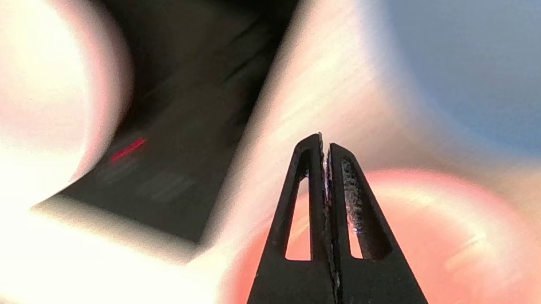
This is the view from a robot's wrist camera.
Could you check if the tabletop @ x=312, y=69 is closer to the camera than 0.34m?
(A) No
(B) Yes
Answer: B
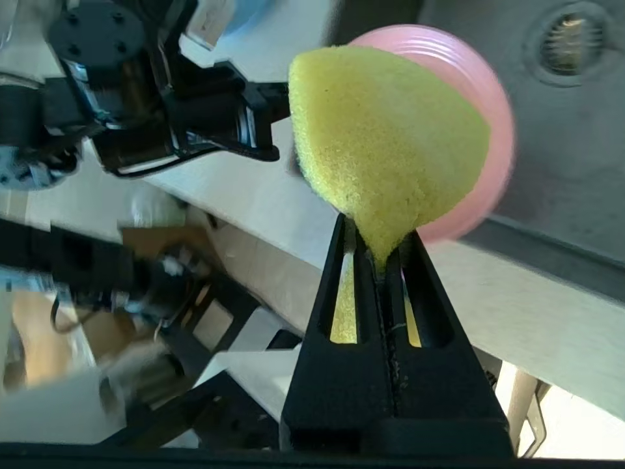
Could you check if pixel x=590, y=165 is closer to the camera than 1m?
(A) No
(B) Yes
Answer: B
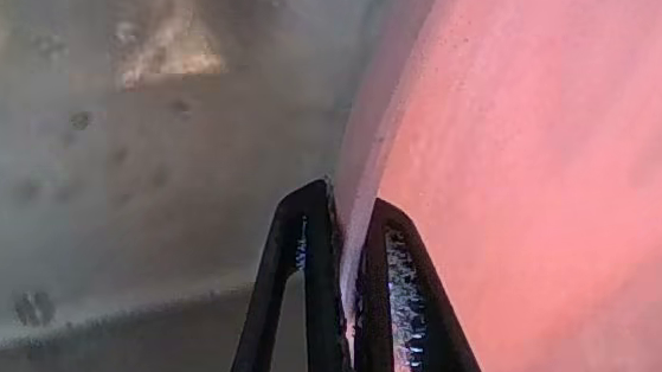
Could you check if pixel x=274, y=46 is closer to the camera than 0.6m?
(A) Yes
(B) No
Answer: A
